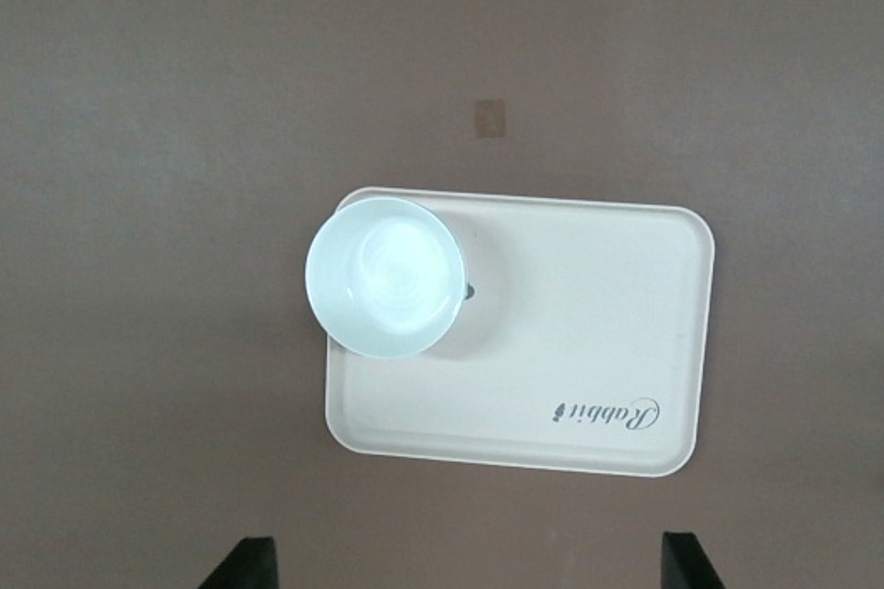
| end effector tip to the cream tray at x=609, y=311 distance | 0.38 metres |
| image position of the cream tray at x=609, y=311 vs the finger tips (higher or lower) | higher |
